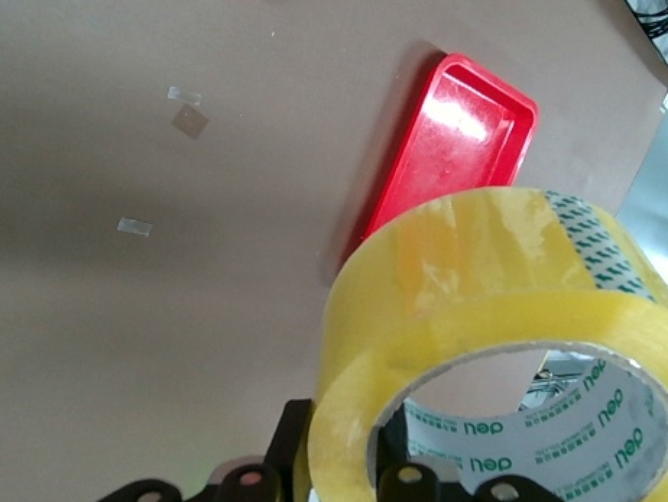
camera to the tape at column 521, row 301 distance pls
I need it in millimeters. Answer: About 115 millimeters from the camera.
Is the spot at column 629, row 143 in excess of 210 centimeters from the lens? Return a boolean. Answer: false
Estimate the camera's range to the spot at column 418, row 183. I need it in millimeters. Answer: It's roughly 770 millimeters from the lens.
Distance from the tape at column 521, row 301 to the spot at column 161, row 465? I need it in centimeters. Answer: Close to 68.8 centimeters.
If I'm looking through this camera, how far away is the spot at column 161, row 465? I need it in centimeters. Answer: Around 70.8 centimeters.
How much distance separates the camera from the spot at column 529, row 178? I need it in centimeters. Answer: Estimated at 96.8 centimeters.
